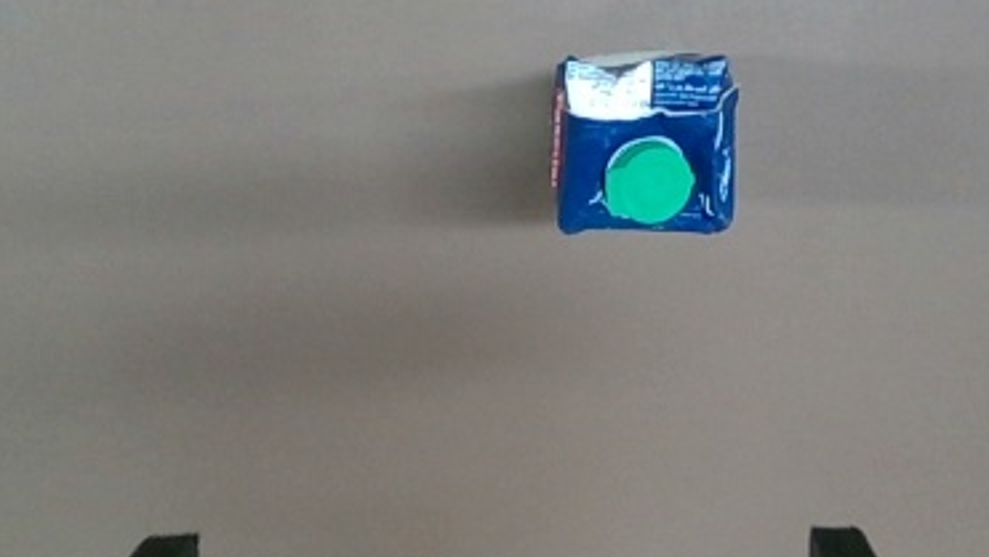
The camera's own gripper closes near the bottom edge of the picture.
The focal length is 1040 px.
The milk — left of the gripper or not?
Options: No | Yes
No
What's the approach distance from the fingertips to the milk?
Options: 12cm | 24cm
24cm
